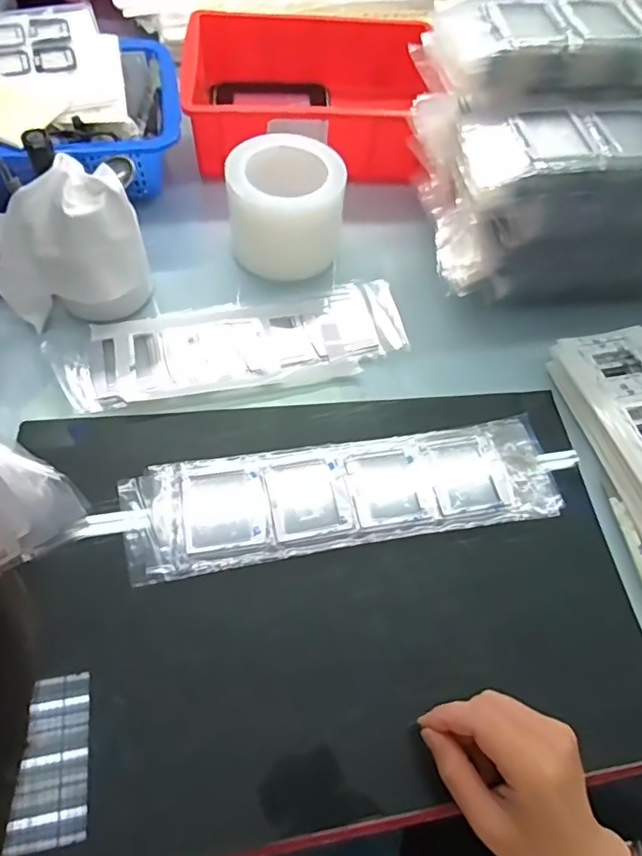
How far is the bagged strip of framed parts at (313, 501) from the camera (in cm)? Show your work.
Endpoints: (123, 541), (546, 468)
Physical size: about 34.0 cm
Size in pixels = sqrt((546 - 123)^2 + (541 - 468)^2) = 429 px
Focal length: about 580 px
Distance = focal length * physical size / size in pixels = 580 * 34.0 / 429 = 46.0 cm
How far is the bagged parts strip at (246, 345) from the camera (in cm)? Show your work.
Endpoints: (55, 377), (403, 322)
Physical size: about 31.9 cm
Size in pixels = sqrt((403 - 55)^2 + (377 - 322)^2) = 352 px
Distance = focal length * physical size / size in pixels = 580 * 31.9 / 352 = 52.6 cm
